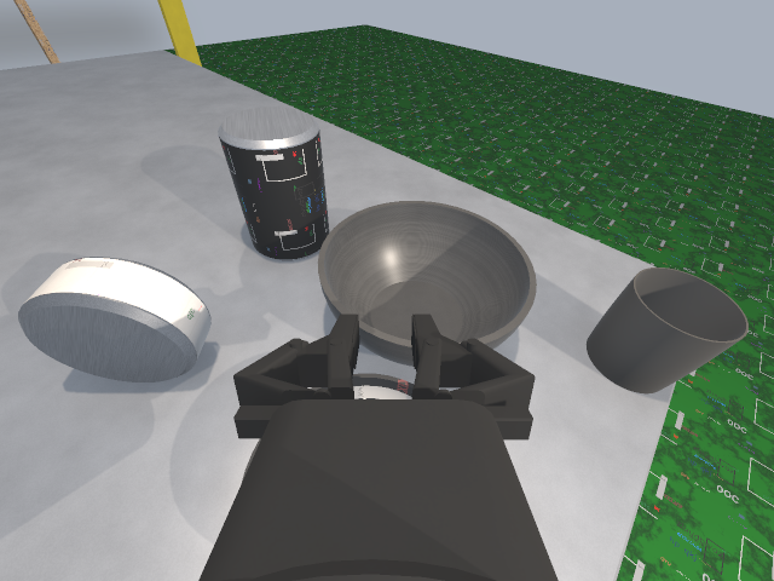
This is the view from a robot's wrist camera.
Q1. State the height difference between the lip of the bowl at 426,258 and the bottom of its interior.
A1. approximately 5.9cm

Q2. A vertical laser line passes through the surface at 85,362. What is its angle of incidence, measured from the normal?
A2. approximately 90°

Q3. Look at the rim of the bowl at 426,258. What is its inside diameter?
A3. approximately 13.7cm

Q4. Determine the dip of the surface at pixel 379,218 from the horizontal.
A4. approximately 83°

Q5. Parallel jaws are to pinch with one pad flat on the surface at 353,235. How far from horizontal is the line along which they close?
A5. approximately 12°

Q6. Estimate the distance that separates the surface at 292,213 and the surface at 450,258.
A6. approximately 13.8cm

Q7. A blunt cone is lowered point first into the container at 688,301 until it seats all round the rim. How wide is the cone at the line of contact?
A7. approximately 5.9cm

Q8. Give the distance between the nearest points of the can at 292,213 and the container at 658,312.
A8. approximately 23.7cm

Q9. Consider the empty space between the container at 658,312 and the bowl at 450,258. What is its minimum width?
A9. approximately 5.8cm

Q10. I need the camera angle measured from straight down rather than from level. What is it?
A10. approximately 43°

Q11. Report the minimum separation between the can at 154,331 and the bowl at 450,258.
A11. approximately 7.2cm

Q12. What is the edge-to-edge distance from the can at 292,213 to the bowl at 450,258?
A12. approximately 4.1cm

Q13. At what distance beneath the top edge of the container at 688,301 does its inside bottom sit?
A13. approximately 6.1cm

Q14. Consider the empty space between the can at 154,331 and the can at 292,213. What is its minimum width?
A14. approximately 8.9cm

